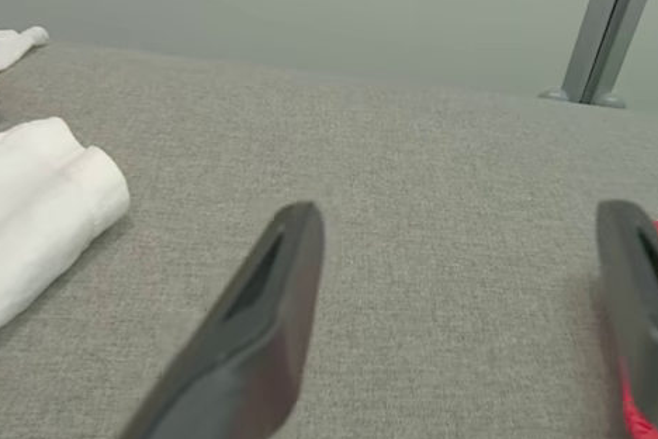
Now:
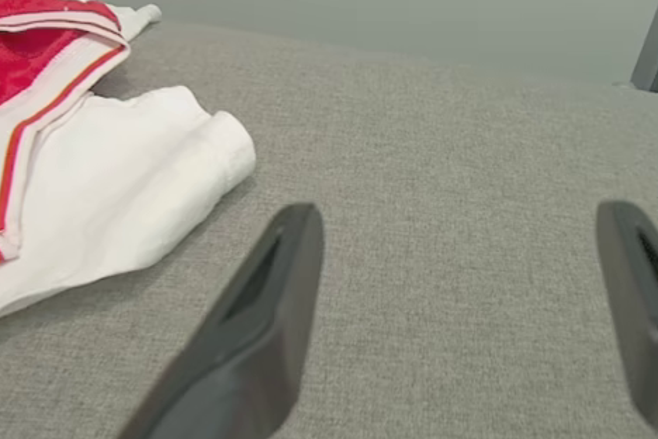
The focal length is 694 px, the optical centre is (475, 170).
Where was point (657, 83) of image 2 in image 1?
[587, 92]
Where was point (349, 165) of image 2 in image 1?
[241, 198]
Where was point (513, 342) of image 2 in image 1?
[413, 389]
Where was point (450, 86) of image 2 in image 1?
[361, 106]
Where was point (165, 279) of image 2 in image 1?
[17, 341]
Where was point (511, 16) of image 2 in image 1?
[436, 28]
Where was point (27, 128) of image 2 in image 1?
out of view
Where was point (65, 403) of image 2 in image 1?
out of view
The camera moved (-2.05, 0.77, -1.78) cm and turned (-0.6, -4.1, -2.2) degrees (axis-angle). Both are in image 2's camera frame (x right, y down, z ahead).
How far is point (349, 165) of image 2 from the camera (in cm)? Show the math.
Match in image 1: (241, 198)
Lens distortion: small
With the camera's turn undone = (241, 198) rotated by (0.6, 4.1, 2.2) degrees = (294, 182)
Parallax in x = 294 - 349 = -55 px
Pixels from centre = 294 - 475 = -181 px
Depth = (focal length × move right - pixels from centre × move ahead) / parallax = (694 × (-2.05) - (-181) × (-1.78)) / (-55) = (-1422.7 - 322.18) / (-55) = -1744.88 / (-55) = 31.7 cm
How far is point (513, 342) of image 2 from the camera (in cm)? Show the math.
Match in image 1: (413, 389)
Lens distortion: small
With the camera's turn undone = (413, 389) rotated by (0.6, 4.1, 2.2) degrees = (455, 379)
Parallax in x = 455 - 513 = -58 px
Pixels from centre = 455 - 475 = -20 px
Depth = (focal length × move right - pixels from centre × move ahead) / parallax = (694 × (-2.05) - (-20) × (-1.78)) / (-58) = (-1422.7 - 35.6) / (-58) = -1458.3 / (-58) = 25.1 cm
